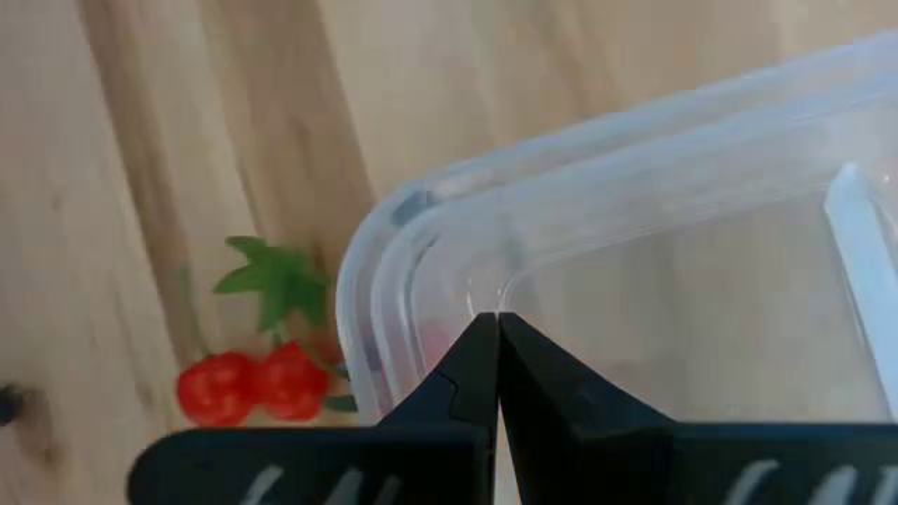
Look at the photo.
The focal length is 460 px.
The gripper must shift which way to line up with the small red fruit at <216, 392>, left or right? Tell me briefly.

Left, judging by the image.

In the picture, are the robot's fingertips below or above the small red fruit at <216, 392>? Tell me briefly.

The robot's fingertips appear above the small red fruit at <216, 392> in the picture.

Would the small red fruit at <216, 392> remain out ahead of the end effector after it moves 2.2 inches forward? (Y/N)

N

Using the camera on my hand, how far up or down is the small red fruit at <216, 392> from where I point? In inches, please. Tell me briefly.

That's 1.5 inches down, gripper frame.

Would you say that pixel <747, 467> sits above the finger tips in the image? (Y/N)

N.

